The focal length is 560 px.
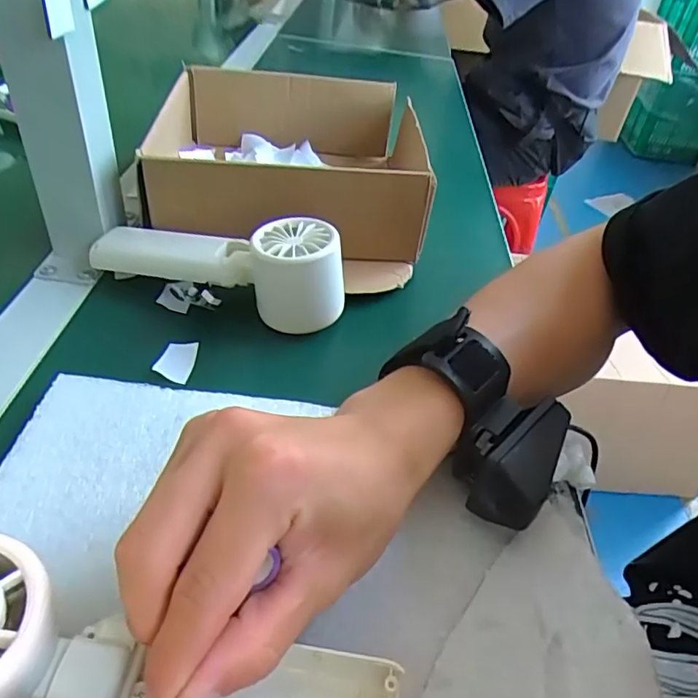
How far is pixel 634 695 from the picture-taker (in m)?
0.21

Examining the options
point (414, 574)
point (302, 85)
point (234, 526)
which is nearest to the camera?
point (234, 526)

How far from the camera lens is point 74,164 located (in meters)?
0.35

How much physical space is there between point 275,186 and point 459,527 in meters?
0.25

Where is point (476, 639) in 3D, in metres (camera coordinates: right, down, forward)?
(0.049, 0.112, 0.216)

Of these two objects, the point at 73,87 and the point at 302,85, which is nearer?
the point at 73,87

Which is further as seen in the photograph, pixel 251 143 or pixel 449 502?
pixel 251 143

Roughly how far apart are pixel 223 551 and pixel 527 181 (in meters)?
1.31

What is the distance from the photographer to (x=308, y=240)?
0.34m

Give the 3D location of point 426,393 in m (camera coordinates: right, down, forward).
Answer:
(0.034, 0.020, 0.248)

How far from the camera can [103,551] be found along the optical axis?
231 mm

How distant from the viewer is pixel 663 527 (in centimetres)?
118.8

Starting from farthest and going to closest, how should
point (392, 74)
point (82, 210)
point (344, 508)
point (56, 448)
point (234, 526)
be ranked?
point (392, 74), point (82, 210), point (56, 448), point (344, 508), point (234, 526)

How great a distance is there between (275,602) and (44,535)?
0.12 meters

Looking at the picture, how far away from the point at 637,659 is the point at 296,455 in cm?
16.5

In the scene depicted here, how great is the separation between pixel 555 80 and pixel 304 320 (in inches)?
41.18

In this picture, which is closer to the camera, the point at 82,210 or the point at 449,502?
the point at 449,502

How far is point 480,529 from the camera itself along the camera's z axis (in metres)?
0.26

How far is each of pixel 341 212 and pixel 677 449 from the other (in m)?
1.09

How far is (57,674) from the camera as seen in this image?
0.551ft

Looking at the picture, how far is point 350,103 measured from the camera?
55.2 centimetres

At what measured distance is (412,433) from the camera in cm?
22.7

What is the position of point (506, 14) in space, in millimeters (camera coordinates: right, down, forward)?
(292, -623, 1041)
